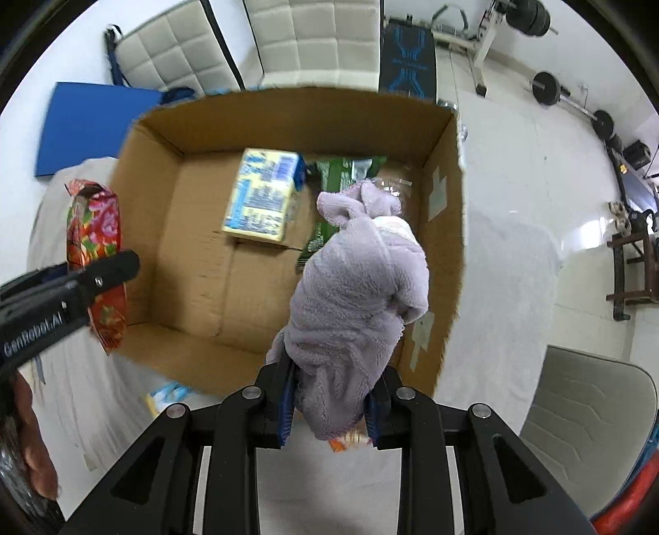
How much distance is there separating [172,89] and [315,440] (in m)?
0.97

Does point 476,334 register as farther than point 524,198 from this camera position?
No

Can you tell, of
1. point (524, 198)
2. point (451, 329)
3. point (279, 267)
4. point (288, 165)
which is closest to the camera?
point (451, 329)

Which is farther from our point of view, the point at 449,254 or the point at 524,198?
the point at 524,198

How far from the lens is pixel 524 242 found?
9.40 inches

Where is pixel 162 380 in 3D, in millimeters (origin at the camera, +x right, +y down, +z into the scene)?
(-210, 132, 250)

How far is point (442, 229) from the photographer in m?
0.18

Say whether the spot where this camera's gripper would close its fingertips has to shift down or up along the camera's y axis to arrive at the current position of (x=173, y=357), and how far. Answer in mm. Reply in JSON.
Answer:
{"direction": "down", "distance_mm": 37}

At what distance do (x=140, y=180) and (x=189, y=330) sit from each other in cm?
18.6

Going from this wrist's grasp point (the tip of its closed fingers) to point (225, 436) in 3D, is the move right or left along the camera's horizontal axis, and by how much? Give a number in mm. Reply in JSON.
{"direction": "left", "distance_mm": 28}

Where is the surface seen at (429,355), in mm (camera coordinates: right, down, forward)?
(70, 56, 163)

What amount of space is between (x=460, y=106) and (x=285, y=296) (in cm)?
134.5

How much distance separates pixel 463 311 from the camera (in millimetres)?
237

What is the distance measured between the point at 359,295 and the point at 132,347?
9.07 inches

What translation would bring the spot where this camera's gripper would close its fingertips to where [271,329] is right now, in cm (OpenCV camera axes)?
(-6.0, 1.8, 12.2)

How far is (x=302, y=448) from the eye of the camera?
0.767ft

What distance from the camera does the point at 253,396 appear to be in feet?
0.24

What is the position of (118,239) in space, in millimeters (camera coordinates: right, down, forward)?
(-127, -22, 114)

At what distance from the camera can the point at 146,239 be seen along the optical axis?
0.25 m

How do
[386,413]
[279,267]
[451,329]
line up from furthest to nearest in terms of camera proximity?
[279,267] > [451,329] > [386,413]

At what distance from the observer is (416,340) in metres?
0.20

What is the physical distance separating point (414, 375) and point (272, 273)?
0.17 meters

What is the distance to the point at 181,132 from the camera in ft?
0.75

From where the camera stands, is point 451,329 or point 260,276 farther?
point 260,276

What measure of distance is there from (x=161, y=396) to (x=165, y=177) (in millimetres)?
276

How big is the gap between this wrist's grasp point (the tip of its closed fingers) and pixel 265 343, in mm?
142

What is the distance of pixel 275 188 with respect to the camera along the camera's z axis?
0.22 metres
